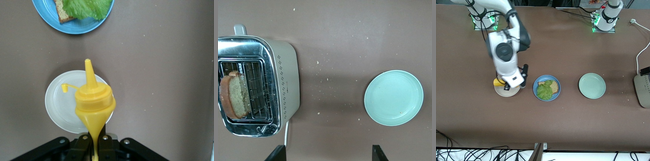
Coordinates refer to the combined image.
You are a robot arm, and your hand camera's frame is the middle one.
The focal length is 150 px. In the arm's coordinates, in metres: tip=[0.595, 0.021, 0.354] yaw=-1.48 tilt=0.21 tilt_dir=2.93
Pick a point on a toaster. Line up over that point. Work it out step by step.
Toaster: at (258, 85)
Where the gripper would land: (342, 80)
Gap right in the image ≈ -0.209 m
Gap up in the image ≈ 0.021 m, after correcting for the viewing angle (in raw pixels, the point is below the landing spot)
Image right, in the arm's axes = (cos(yaw), sin(yaw)) = (cos(-1.48), sin(-1.48)) = (0.091, -0.996)
Image up, in the arm's axes = (-sin(yaw), cos(yaw)) = (0.996, 0.091)
Move = gap right × image right + gap up × image up = -0.209 × (0.091, -0.996) + 0.021 × (0.996, 0.091) = (0.002, 0.210) m
New position = tip + move = (0.595, 0.021) + (0.002, 0.210) = (0.597, 0.231) m
Length of the move = √(0.002² + 0.210²) = 0.210 m
Lined up already (within 0.02 m)? 0.210 ≥ 0.02, so no
